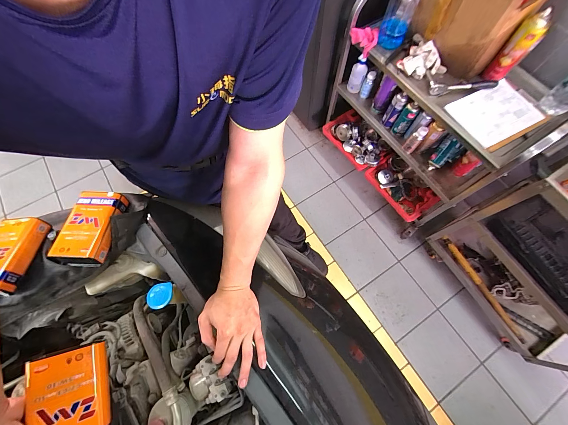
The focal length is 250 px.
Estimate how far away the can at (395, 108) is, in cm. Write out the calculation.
Edges: (404, 92), (383, 125)
Actual span across the view ≈ 18.0 cm
Span in the image = √((404 - 383)² + (125 - 92)²) = 39 px
Depth = focal length × actual span / span in the image = 250 × 18.0 / 39 = 115.4 cm
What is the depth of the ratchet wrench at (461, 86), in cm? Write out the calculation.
Edges: (425, 73), (498, 85)
Actual span across the view ≈ 28.1 cm
Span in the image = √((498 - 425)² + (85 - 73)²) = 74 px
Depth = focal length × actual span / span in the image = 250 × 28.1 / 74 = 94.9 cm
